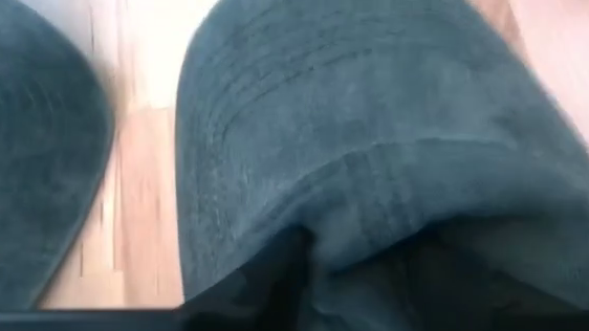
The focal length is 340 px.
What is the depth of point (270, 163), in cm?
10.4
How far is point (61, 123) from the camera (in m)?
0.15
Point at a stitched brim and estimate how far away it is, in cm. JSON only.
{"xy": [47, 108], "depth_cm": 14.8}
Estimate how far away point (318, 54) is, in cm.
10.5
